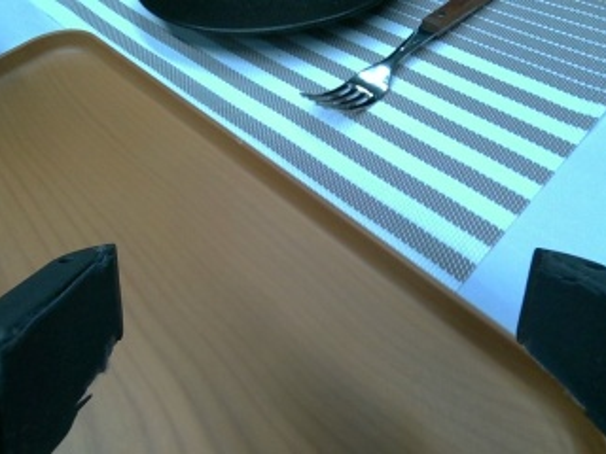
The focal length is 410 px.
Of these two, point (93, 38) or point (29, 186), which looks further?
point (93, 38)

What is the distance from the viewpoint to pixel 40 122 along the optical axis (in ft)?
0.79

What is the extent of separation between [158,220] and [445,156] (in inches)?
5.76

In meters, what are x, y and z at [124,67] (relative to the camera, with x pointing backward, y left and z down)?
(-0.255, 0.114, -0.102)

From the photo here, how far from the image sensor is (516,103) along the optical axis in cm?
23.1

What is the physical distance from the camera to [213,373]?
6.03 inches

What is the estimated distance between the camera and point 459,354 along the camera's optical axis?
6.03 inches

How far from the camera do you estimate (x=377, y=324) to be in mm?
161

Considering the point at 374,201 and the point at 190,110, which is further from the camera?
the point at 190,110

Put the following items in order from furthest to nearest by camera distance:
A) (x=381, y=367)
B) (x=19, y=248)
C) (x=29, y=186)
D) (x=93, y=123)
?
(x=93, y=123) > (x=29, y=186) > (x=19, y=248) > (x=381, y=367)

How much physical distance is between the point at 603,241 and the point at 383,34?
176mm

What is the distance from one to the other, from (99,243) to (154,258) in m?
0.03

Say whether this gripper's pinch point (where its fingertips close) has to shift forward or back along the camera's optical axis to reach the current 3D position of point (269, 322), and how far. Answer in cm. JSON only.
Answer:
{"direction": "forward", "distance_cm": 5.1}

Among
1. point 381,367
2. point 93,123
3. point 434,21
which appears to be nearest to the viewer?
point 381,367

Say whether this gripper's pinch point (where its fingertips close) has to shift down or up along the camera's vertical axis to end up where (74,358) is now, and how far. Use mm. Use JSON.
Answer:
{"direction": "down", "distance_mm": 17}

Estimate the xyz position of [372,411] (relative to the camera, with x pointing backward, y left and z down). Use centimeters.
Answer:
(-14.4, -2.4, 6.4)

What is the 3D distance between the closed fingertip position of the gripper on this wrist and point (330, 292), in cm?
6.1

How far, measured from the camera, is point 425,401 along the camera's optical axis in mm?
145

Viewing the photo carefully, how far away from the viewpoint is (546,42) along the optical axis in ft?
0.85

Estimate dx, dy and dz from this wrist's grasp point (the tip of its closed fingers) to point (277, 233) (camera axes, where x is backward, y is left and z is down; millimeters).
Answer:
(-73, 14, -3)

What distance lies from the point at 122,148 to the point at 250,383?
148 mm

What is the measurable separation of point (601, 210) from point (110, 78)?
11.02 inches

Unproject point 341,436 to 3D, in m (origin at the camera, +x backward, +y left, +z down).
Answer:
(-0.140, -0.013, 0.071)

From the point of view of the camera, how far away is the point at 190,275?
177mm

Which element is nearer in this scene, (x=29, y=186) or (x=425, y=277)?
(x=425, y=277)

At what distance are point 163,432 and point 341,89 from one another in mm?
195

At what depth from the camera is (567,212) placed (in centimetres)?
19.0
